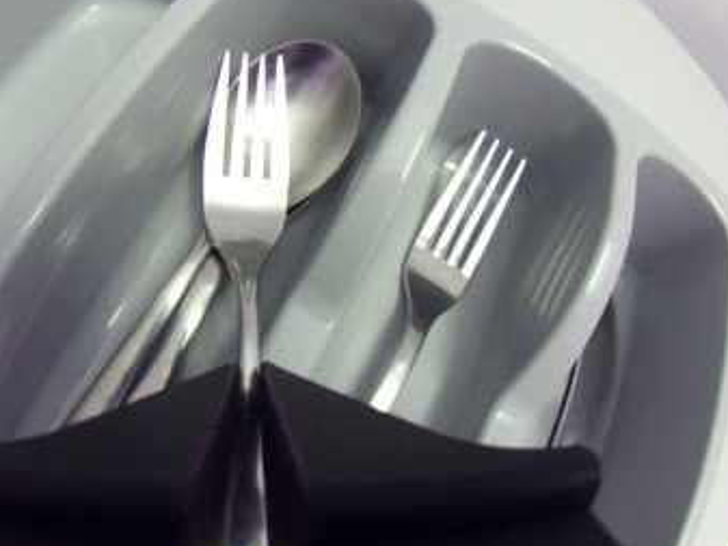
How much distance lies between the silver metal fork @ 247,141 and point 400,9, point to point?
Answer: 6.3 cm
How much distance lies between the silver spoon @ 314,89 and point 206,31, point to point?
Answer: 3.8 cm
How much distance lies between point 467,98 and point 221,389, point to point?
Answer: 12.0 cm
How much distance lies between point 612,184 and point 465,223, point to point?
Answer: 5.3 cm
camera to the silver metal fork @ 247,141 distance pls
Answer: 12.0 cm
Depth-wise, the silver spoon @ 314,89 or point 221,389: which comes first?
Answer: point 221,389
